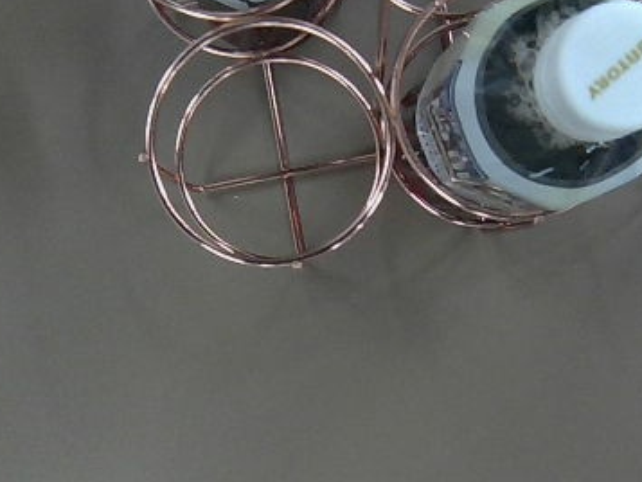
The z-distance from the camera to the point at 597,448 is 40.0 centimeters.
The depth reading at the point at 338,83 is 40.9 centimeters.
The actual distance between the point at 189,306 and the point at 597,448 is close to 20.9 centimeters.
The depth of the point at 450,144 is 25.8 centimeters.
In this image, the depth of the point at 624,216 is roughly 40.3 centimeters.
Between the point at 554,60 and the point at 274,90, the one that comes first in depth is the point at 554,60.
